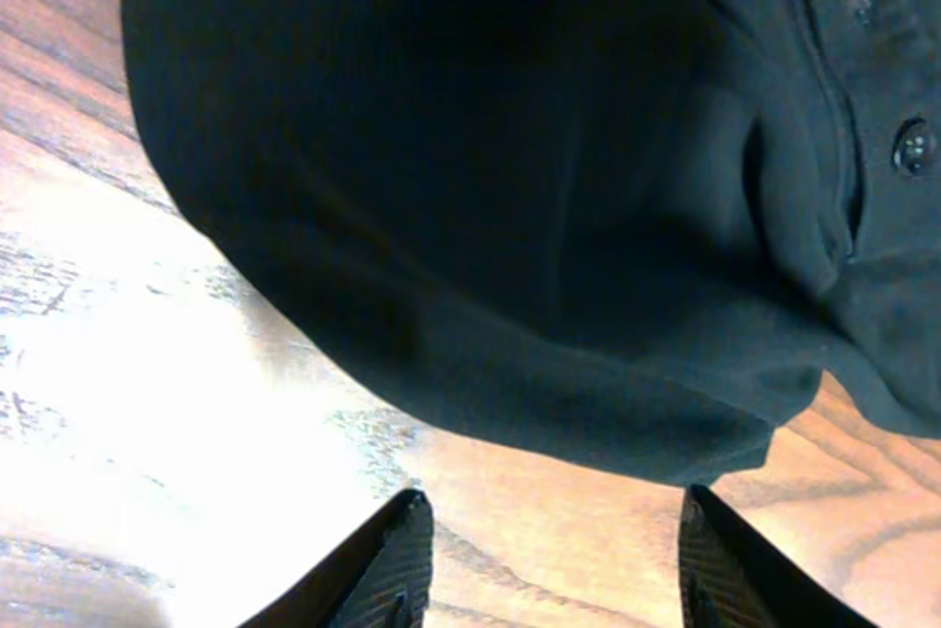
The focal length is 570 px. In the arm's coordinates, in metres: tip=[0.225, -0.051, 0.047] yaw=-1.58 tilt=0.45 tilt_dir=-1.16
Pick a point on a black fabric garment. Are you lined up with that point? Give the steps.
Black fabric garment: at (598, 211)
Going straight down, the gripper lands at: (458, 401)
Gap right in the picture ≈ 0.036 m
Gap up in the picture ≈ 0.045 m
Picture right, in the arm's axes = (cos(yaw), sin(yaw)) = (cos(-1.58), sin(-1.58)) = (-0.009, -1.000)
Picture up, in the arm's axes = (-sin(yaw), cos(yaw)) = (1.000, -0.009)
Move = gap right × picture right + gap up × picture up = 0.036 × (-0.009, -1.000) + 0.045 × (1.000, -0.009) = (0.045, -0.036) m
Goal = tip + move = (0.225, -0.051) + (0.045, -0.036) = (0.270, -0.087) m
Distance to move = √(0.045² + (-0.036)²) = 0.058 m
Lined up (within 0.02 m)? 0.058 ≥ 0.02, so no
